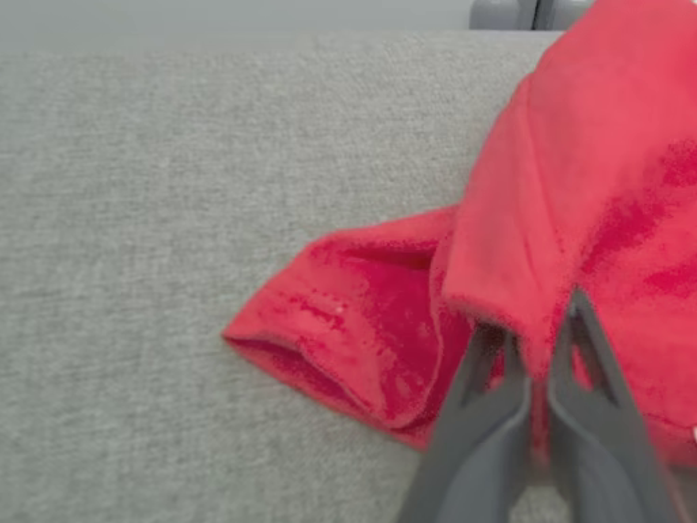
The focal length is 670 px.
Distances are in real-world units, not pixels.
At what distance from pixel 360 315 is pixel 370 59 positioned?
12.0 centimetres

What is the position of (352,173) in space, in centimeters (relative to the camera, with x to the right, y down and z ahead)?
(0.1, -2.3, 18.3)

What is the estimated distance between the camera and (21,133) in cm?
20.5

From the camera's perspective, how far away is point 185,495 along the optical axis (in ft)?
0.41

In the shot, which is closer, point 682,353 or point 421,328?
point 682,353

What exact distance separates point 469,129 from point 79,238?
3.96 inches

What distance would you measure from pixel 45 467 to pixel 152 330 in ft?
0.10

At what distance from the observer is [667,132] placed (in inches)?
5.21

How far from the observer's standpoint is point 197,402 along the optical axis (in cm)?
13.9

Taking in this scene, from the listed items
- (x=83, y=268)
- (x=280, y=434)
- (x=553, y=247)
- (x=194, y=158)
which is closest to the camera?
(x=553, y=247)

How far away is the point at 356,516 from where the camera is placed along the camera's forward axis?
0.12m

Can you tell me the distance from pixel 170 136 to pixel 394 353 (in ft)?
0.33

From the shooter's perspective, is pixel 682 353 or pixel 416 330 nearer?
pixel 682 353

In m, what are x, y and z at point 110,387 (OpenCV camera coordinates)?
(-0.043, 0.024, 0.143)

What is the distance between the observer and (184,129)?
0.20 meters

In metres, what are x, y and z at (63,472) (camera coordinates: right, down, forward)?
(-0.047, 0.036, 0.131)

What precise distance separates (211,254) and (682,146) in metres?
0.11

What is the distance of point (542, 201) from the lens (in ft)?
0.40

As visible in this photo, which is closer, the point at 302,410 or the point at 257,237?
the point at 302,410

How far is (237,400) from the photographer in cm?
13.8

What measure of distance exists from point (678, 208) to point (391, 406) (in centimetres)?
7.2

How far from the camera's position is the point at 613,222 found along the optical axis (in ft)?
0.41

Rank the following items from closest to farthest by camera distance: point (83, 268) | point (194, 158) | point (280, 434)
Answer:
point (280, 434) < point (83, 268) < point (194, 158)
